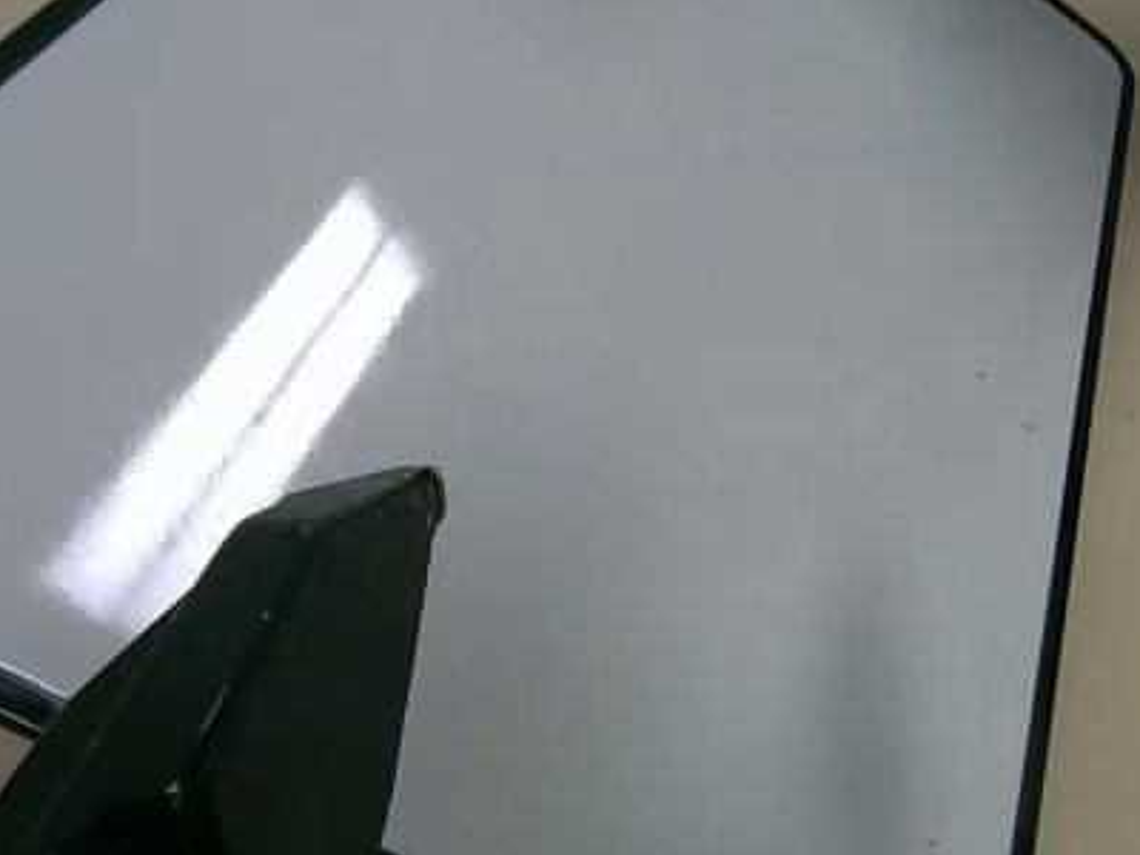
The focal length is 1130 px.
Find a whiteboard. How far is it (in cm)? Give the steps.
Location: (568, 146)
Edge pixels: (41, 52), (1066, 543)
Apparent span = sqrt((1066 - 41)^2 + (543 - 52)^2) = 1137 px
Physical span: about 20.6 cm
Depth = focal length * physical span / apparent span = 1130 * 20.6 / 1137 = 20.5 cm
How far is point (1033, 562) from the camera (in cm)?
23.4
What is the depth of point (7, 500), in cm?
14.2
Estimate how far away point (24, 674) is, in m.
0.136
